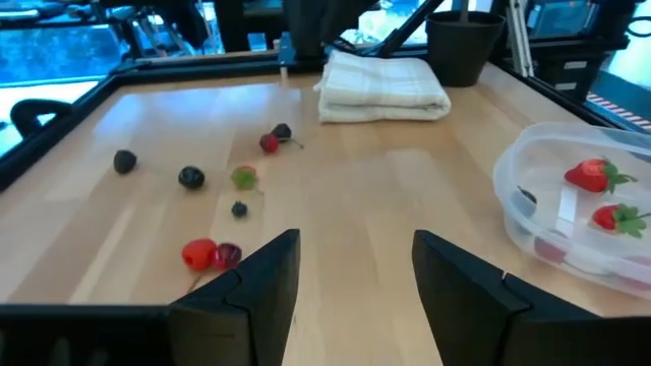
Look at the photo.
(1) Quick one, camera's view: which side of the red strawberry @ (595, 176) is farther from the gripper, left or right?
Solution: right
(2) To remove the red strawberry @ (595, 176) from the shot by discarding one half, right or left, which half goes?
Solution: right
